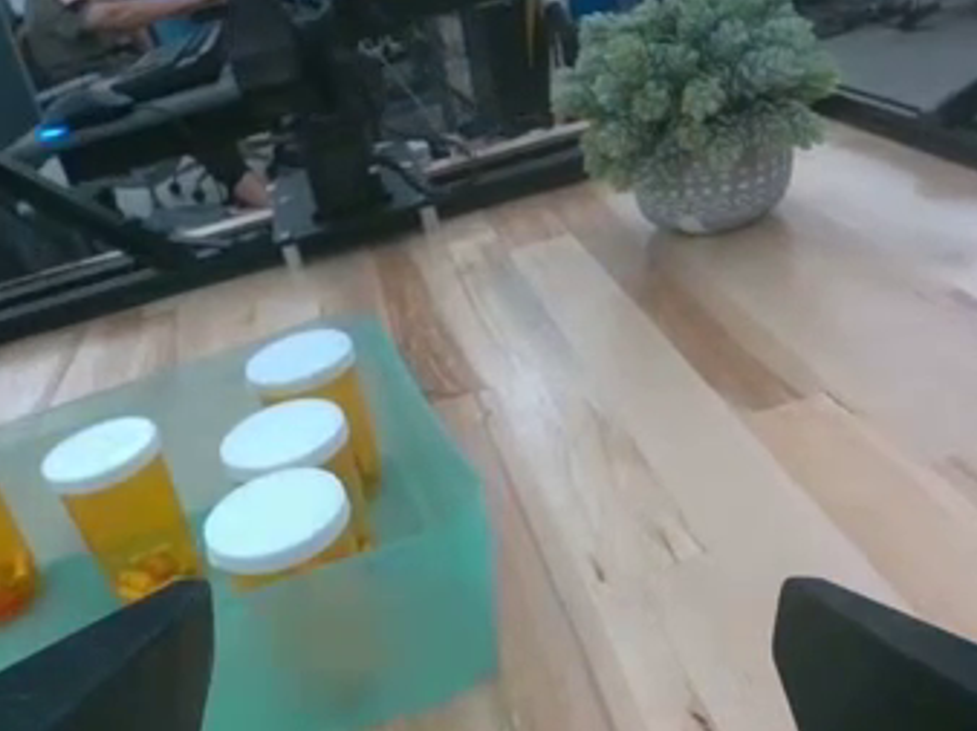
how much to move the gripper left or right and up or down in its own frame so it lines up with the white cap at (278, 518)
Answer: left: 0.05 metres / down: 0.06 metres
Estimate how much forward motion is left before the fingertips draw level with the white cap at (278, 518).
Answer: ~0.15 metres
